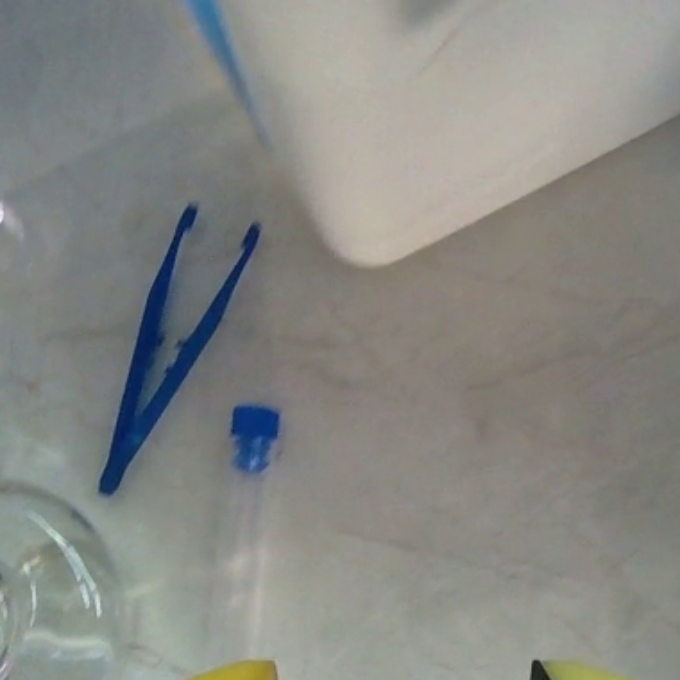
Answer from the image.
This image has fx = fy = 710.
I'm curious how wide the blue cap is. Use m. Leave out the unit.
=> 0.014
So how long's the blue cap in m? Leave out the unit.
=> 0.022
